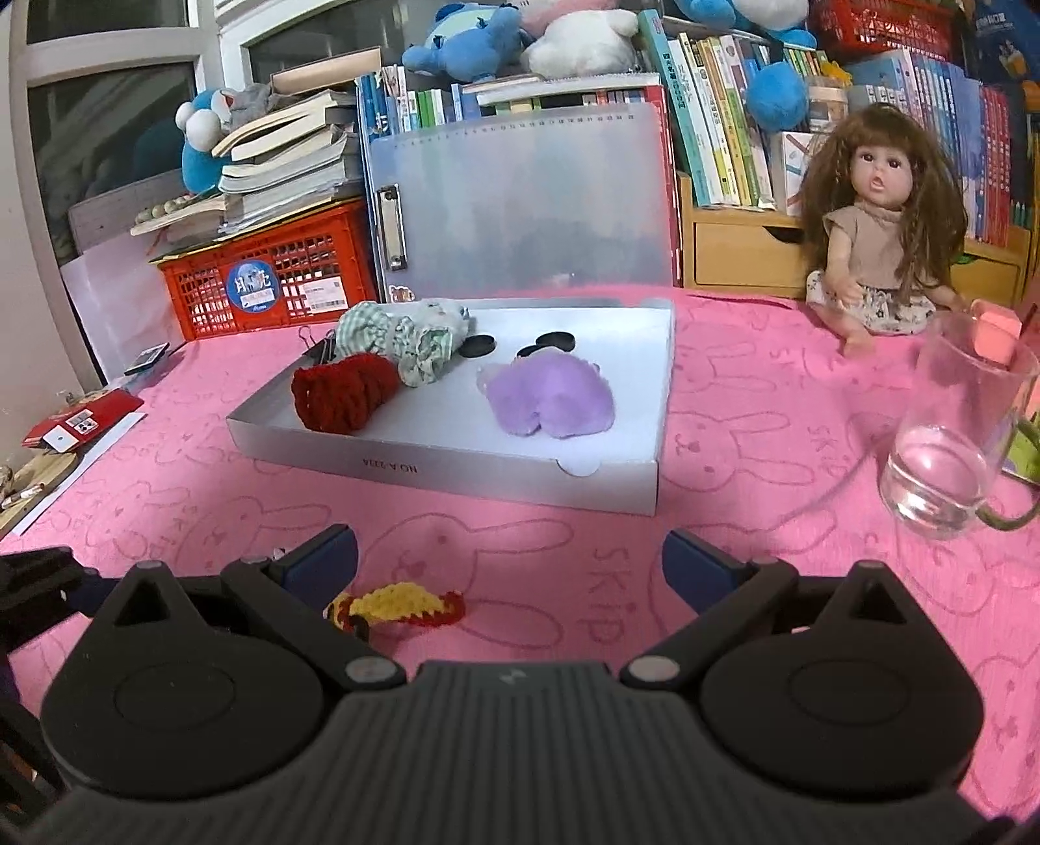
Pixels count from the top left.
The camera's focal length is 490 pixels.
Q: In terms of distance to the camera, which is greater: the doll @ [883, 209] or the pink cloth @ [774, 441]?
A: The doll is further.
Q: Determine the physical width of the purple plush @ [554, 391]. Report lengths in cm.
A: It measures about 7.4 centimeters.
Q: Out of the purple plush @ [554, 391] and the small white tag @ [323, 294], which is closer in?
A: That would be the purple plush.
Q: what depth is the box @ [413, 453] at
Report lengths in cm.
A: I'd say 26.2 centimeters.
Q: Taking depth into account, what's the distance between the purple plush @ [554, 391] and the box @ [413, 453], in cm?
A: Approximately 9.0 centimeters.
